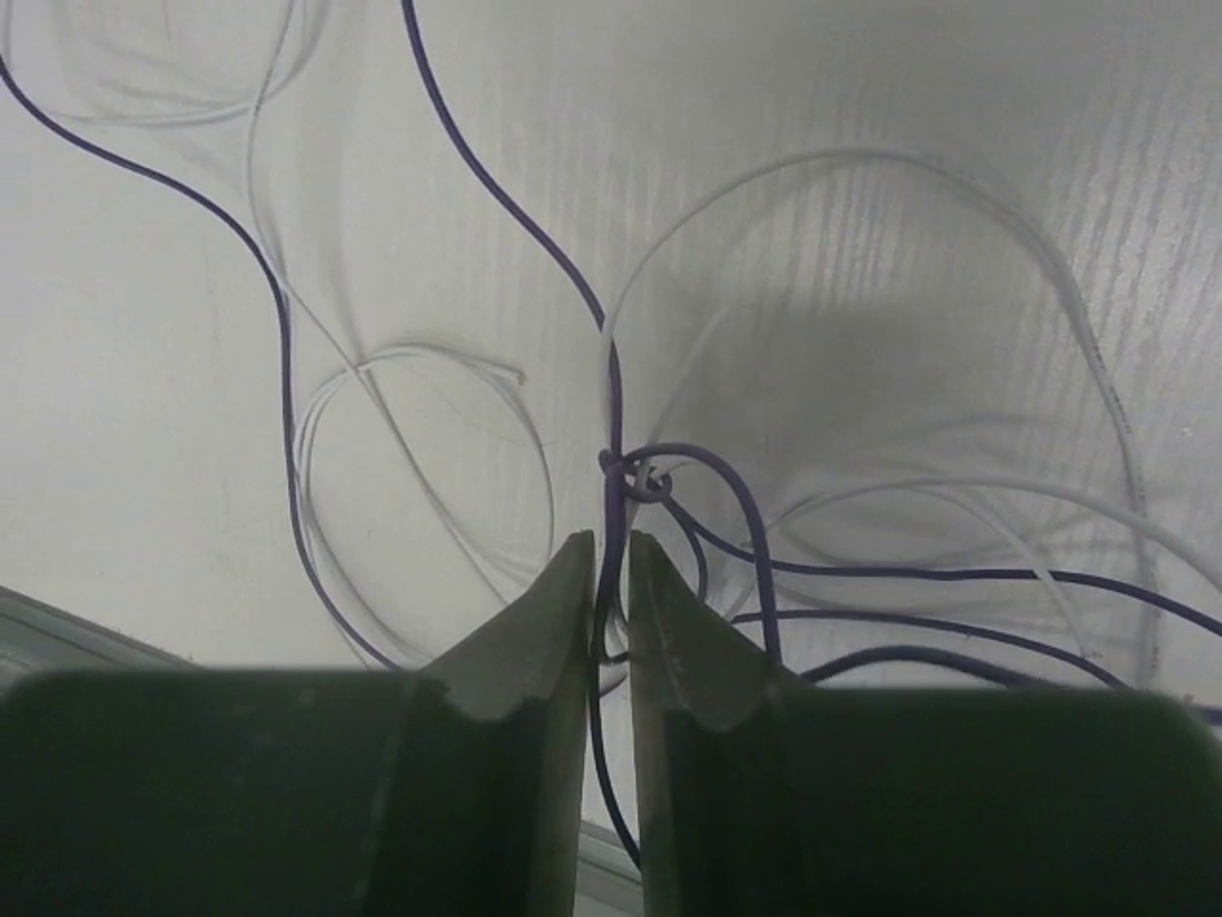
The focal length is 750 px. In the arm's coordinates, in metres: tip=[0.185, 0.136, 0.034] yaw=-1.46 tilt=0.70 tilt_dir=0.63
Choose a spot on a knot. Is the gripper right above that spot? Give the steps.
Knot: at (655, 491)
Going straight down, the gripper lands at: (667, 498)
Error right in the image: about -0.003 m
Error up in the image: about 0.001 m
Image right, in the arm's axes = (cos(yaw), sin(yaw)) = (cos(-1.46), sin(-1.46)) = (0.111, -0.994)
Image up, in the arm's axes = (-sin(yaw), cos(yaw)) = (0.994, 0.111)
Move = error right * image right + error up * image up = -0.003 * (0.111, -0.994) + 0.001 * (0.994, 0.111) = (0.001, 0.003) m
New position = tip + move = (0.185, 0.136) + (0.001, 0.003) = (0.186, 0.139) m
Distance to move = sqrt(0.001^2 + 0.003^2) = 0.003 m
Lined up (within 0.02 m)? 0.003 < 0.02, so yes
